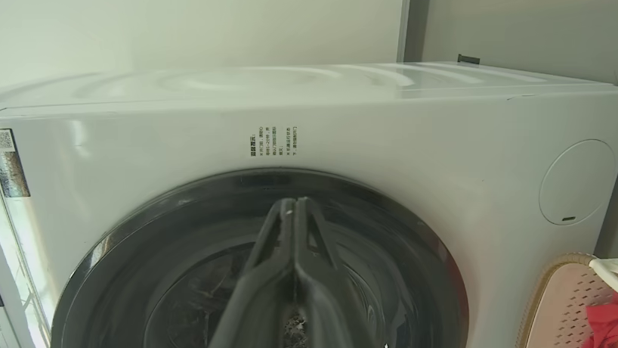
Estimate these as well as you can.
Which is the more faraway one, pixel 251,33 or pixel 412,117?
pixel 251,33

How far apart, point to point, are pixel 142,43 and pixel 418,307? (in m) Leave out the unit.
0.811

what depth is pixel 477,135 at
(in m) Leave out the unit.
0.399

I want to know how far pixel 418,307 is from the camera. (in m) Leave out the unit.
0.441

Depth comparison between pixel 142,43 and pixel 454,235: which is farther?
pixel 142,43

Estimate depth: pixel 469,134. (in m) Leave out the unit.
0.397

